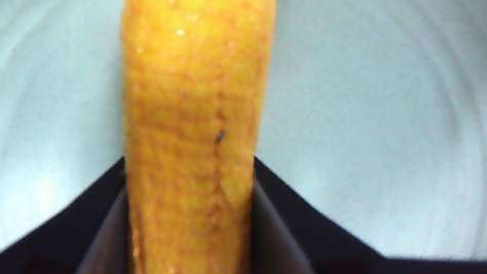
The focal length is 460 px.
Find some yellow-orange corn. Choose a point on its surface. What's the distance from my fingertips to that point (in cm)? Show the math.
Where the fingertips would meet: at (188, 167), depth ≈ 13.4 cm
Yellow-orange corn: at (199, 11), depth ≈ 9.8 cm
Ahead = object depth - fingertip depth = 9.8 - 13.4 = -3.6 cm
Right of the fingertips ≈ 0.2 cm
Down from the fingertips ≈ -4.0 cm
Straight-line distance = sqrt(ahead^2 + right^2 + down^2) = sqrt((-3.6)^2 + 0.2^2 + (-4.0)^2) = 5.4 cm
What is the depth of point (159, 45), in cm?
9.8
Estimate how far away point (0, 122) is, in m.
0.14
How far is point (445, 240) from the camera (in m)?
0.15
